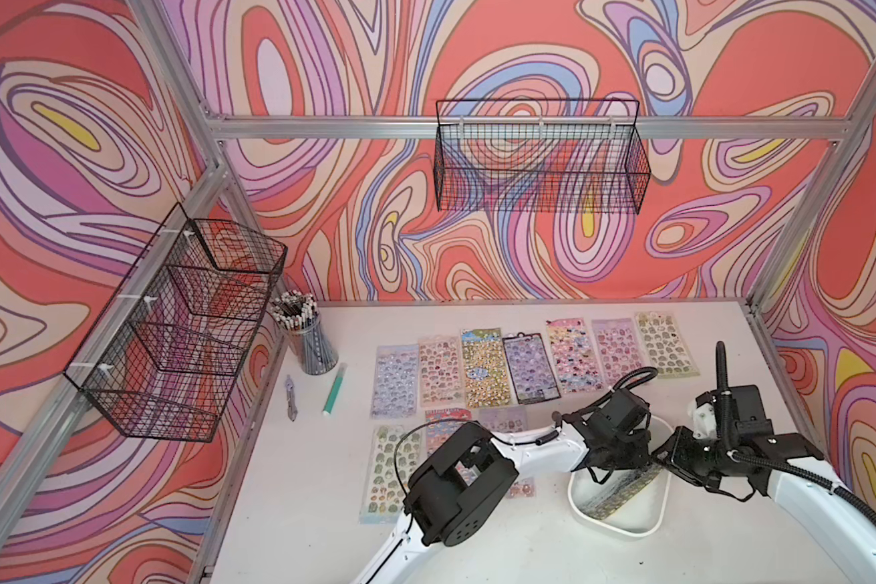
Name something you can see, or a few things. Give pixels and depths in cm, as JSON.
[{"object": "mesh pen cup with pens", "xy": [297, 315], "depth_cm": 95.6}, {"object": "blue grey pen", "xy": [289, 385], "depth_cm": 105.4}]
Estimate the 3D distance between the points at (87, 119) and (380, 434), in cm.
66.3
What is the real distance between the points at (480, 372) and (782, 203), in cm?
75.5
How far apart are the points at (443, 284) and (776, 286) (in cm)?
81.4
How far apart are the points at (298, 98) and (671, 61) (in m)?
0.670
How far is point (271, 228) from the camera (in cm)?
108.7
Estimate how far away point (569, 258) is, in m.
1.172
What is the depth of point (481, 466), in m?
0.613
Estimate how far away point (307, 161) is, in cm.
97.6
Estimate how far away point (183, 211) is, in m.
0.810
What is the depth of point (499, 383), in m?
1.071
